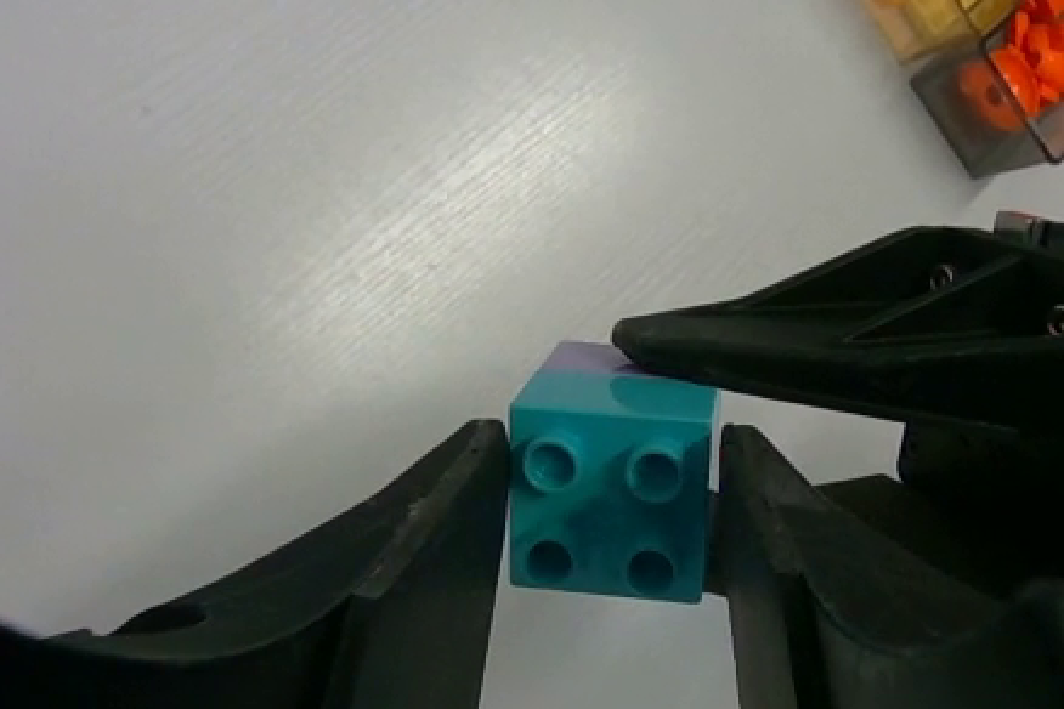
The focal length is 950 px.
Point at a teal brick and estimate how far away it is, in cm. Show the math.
Pixel: (610, 508)
Edges: (510, 463), (711, 478)
Apparent size = √((711 − 510)² + (478 − 463)²) = 202 px
Physical size ≈ 3.1 cm
Depth = focal length × physical size / apparent size = 950 × 3.1 / 202 = 14.6 cm
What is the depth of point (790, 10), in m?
0.519
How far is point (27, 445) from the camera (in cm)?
36.3
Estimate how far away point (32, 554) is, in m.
0.362
